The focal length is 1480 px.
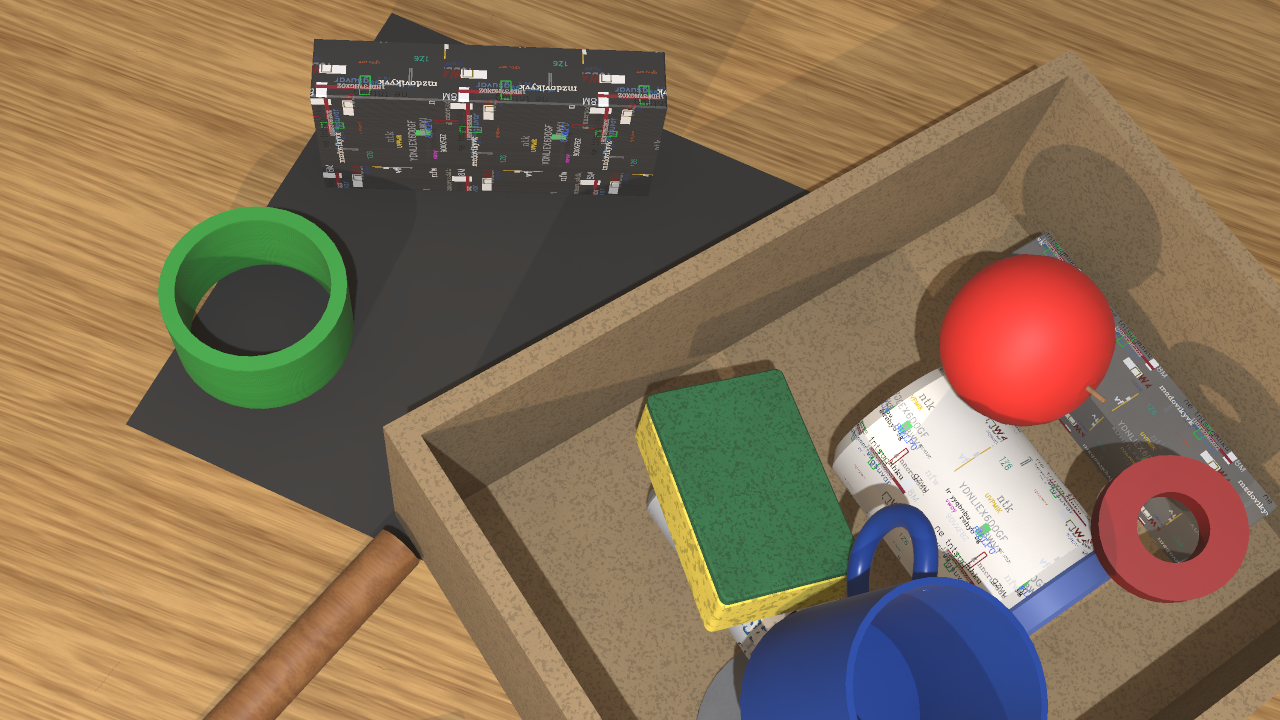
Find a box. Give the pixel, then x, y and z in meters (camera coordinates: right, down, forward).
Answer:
[487, 117], at (-0.078, -0.124, 0.757)

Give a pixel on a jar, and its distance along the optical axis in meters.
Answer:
[974, 499], 0.686 meters

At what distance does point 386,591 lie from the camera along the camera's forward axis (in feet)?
2.321

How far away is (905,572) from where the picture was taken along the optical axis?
0.756m

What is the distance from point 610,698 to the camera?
2.341 feet

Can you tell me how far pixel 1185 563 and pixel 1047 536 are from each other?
0.060 metres

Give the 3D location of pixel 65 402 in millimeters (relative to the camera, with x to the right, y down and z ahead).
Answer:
(-291, 22, 749)

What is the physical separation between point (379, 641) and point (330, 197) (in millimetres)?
249

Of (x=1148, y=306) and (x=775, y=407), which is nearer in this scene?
(x=775, y=407)

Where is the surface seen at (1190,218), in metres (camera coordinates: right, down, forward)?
(0.270, -0.069, 0.725)

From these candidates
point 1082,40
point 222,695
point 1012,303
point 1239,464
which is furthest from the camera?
point 1082,40

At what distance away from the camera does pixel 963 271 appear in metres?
0.833

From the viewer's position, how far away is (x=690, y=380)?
78.7 centimetres

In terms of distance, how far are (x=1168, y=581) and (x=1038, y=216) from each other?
24.7 cm

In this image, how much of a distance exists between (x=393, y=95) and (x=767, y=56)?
25.1cm

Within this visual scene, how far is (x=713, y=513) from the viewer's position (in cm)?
65.1

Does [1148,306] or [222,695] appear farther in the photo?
[1148,306]

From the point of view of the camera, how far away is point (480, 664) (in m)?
0.717

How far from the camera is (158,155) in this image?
813mm
